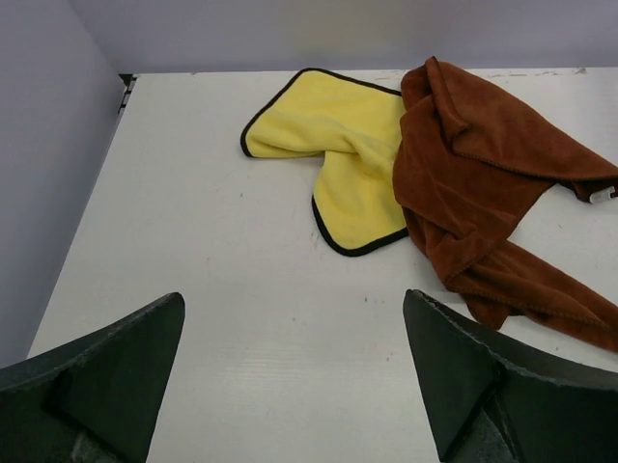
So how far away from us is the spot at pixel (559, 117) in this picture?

48.1 cm.

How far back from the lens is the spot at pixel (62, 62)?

48.7 cm.

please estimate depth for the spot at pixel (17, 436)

6.3 cm.

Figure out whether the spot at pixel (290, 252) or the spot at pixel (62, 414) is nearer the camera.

The spot at pixel (62, 414).

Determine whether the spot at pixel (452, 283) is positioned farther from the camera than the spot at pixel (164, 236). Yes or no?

No.

